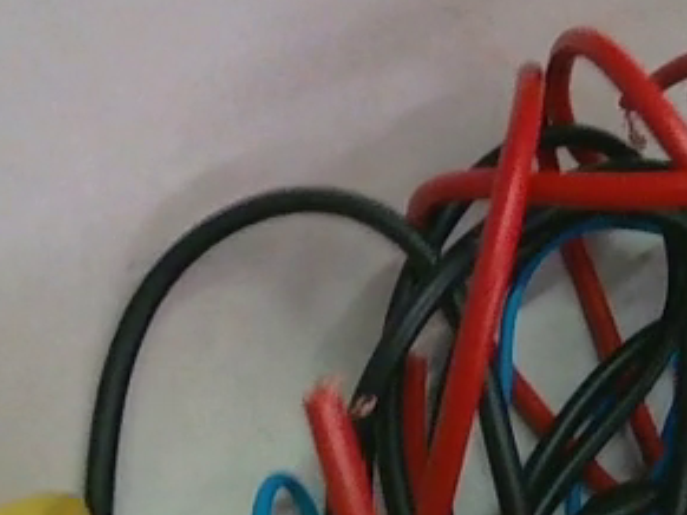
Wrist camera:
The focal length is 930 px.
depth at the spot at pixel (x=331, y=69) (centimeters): 12.5
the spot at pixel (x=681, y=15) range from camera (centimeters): 15.6
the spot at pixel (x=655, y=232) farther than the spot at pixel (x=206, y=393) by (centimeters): 2.5
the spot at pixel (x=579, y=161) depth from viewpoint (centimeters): 12.8
